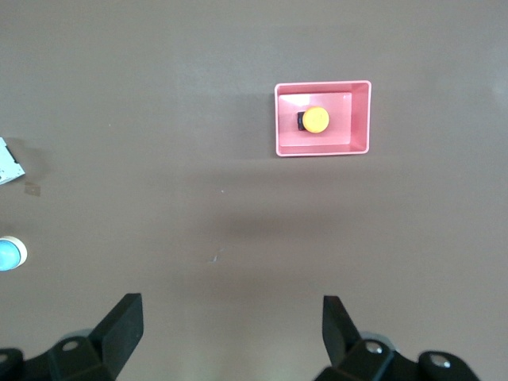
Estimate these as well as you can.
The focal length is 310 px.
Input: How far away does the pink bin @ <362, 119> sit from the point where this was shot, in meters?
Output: 0.490 meters
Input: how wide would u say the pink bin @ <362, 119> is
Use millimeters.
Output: 155 millimeters
